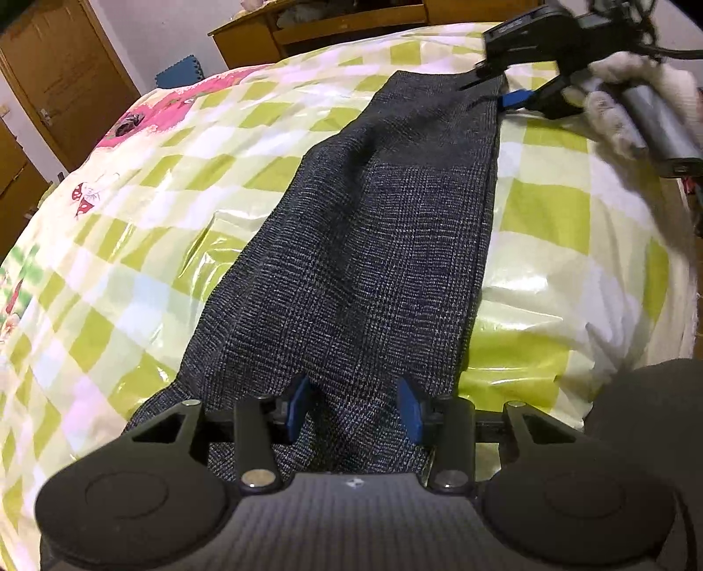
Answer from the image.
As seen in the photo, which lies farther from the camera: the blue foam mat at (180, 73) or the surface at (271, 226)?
blue foam mat at (180, 73)
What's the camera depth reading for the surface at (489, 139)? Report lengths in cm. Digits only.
20.3
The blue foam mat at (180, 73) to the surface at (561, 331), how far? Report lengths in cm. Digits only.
266.0
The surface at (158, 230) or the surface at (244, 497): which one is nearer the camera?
surface at (244, 497)
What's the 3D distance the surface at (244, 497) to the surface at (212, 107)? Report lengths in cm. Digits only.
60.1
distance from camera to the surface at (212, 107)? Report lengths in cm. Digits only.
46.1
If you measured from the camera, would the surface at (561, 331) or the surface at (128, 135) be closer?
surface at (561, 331)
